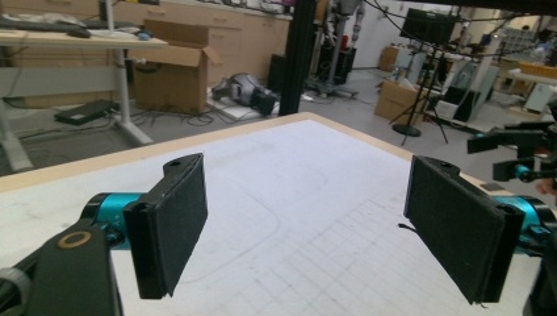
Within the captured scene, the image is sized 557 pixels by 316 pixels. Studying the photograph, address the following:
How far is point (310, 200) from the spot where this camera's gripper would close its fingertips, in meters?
0.28

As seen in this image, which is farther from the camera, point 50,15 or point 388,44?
point 388,44

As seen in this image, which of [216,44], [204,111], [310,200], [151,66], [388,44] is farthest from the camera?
[388,44]

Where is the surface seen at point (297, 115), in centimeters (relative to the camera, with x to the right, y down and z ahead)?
(4.9, -11.2, 75.1)

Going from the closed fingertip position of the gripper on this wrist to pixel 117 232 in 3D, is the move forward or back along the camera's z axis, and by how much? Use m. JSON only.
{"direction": "back", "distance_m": 0.042}

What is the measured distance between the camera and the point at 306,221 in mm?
343

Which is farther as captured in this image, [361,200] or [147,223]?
[361,200]

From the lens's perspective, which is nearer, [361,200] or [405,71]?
[361,200]

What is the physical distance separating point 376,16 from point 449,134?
245.4cm

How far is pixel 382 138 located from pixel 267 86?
143.0 cm

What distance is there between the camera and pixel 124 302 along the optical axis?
0.22 meters

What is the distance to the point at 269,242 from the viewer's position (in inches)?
11.95

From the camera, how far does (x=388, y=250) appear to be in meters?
0.32

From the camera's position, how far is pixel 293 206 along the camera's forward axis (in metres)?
0.37

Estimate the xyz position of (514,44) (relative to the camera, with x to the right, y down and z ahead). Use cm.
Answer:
(241.1, -116.4, 289.8)

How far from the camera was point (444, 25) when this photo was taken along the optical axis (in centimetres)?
279.3

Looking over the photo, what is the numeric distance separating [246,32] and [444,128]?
231.5cm

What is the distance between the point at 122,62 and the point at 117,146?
1.658 ft

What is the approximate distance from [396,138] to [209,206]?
7.926ft

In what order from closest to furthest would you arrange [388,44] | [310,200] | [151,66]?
[310,200] → [151,66] → [388,44]

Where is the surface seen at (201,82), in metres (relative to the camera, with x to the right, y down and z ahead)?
(-0.614, -0.601, 2.266)

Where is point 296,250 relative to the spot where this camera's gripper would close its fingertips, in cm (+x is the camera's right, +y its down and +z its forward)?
(0.9, 9.0, 18.5)

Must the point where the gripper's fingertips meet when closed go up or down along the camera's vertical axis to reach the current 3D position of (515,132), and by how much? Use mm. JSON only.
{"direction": "up", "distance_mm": 40}

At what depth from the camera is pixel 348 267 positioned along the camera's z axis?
0.29 metres

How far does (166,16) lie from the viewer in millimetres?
2278

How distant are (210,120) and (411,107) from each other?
1.87 m

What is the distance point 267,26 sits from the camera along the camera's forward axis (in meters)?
3.22
